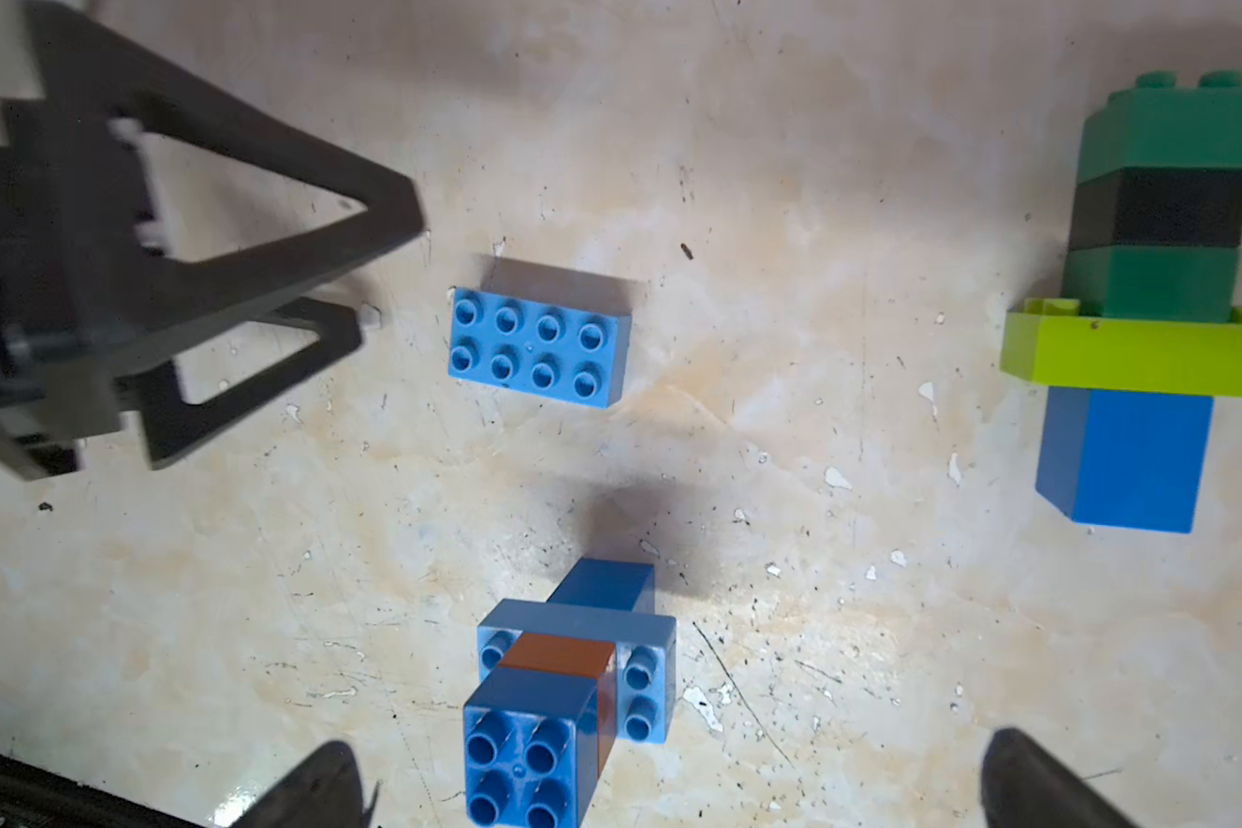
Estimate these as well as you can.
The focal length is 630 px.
- What's the distance to the blue square lego brick near (x=524, y=345) from the camera position?
- The blue square lego brick near (x=524, y=345) sits about 22.9cm away.
- What size is the blue square lego brick near (x=524, y=345) along its longest edge?
- 6.7cm, roughly.
